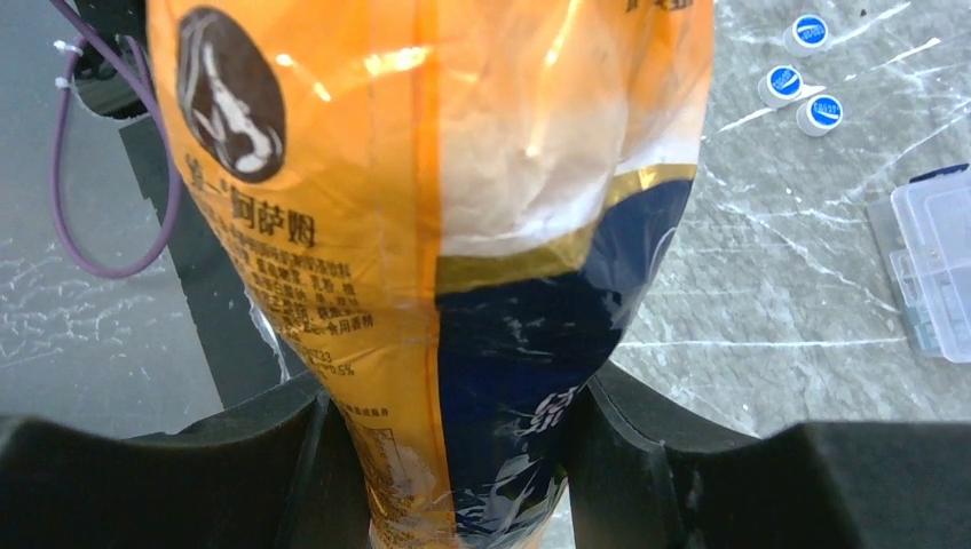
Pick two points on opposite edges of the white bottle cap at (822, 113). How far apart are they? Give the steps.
Physical size ≈ 3.6 cm
Endpoints: (800, 128), (839, 102)
Apparent size = sqrt((839 - 800)^2 + (128 - 102)^2) = 47 px
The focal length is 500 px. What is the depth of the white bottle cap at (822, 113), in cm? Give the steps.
Distance from the camera = focal length * physical size / apparent size = 500 * 3.6 / 47 = 38.3 cm
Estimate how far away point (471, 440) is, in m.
0.082
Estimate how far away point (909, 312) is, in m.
0.378
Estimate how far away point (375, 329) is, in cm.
6.4
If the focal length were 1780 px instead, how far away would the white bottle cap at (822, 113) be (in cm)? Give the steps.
Distance from the camera = focal length * physical size / apparent size = 1780 * 3.6 / 47 = 136.3 cm
